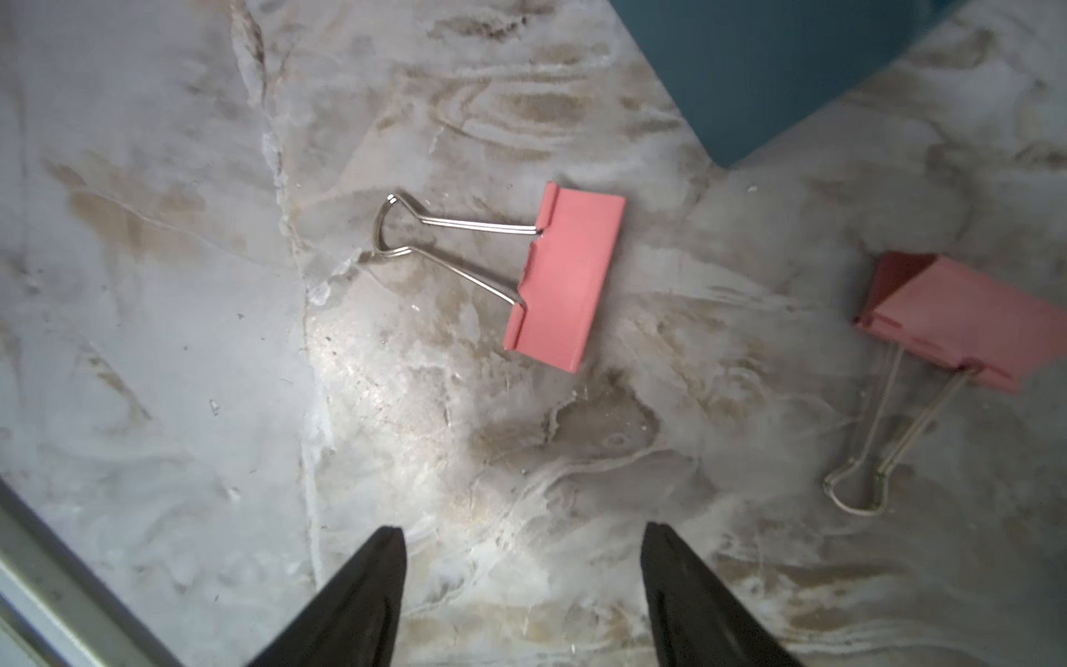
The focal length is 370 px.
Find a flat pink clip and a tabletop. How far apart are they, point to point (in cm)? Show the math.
Flat pink clip: pixel (563, 277), depth ≈ 11.3 cm
Tabletop: pixel (145, 358), depth ≈ 13.6 cm
Difference across the image ≈ 15.2 cm
Depth difference = 13.6 − 11.3 = 2.3 cm
Distance = √(difference across the image² + depth difference²) = √(15.2² + 2.3²) = 15.4 cm
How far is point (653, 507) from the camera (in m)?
0.133
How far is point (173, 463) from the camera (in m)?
0.138
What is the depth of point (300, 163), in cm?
12.9
